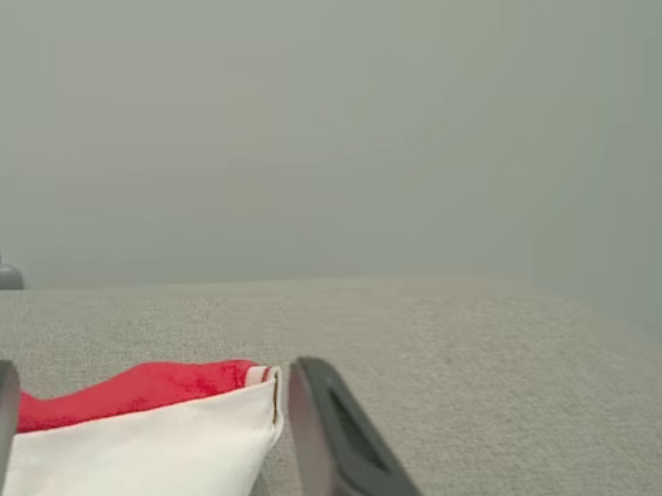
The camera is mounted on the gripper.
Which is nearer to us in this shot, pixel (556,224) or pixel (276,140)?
Pixel (276,140).
